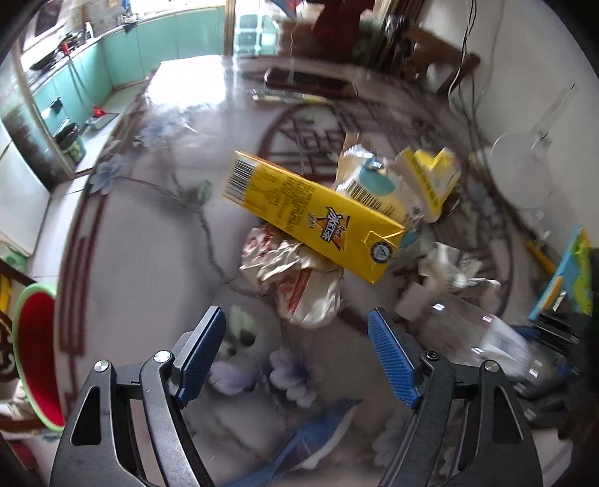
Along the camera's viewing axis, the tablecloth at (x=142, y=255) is 18 cm out.
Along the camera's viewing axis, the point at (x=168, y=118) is 26 cm out.
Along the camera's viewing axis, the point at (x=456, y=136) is 39 cm out.
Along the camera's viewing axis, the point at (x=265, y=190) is 15 cm out.
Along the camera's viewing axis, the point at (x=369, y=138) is 30 cm out.
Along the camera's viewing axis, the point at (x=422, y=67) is 58 cm out.
